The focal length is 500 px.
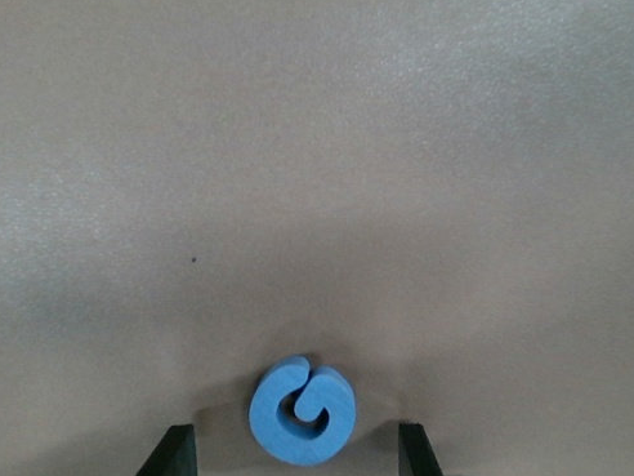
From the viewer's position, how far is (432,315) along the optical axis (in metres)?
0.15

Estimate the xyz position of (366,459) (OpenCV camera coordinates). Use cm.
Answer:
(1.6, 7.1, 15.5)

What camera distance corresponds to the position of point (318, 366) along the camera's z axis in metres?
0.15

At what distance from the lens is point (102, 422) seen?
0.520 feet

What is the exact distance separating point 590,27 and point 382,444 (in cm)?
13.4

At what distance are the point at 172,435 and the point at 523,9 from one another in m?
0.15

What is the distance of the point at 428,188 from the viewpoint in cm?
14.2

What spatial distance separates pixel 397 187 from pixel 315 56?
0.04 meters

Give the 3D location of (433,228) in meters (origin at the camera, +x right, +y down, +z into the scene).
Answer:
(0.034, -0.002, 0.144)

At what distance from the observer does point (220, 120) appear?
5.65 inches

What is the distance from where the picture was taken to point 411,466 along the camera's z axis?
126mm

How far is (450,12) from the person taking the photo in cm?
13.6

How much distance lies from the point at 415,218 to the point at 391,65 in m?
0.04

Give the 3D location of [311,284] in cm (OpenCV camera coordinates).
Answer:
(-0.2, 1.4, 14.8)

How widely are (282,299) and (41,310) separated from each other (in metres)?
0.07

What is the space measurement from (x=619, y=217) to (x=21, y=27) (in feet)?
0.58

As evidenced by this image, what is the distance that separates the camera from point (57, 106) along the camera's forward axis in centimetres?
14.6

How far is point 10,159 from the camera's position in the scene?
149 millimetres
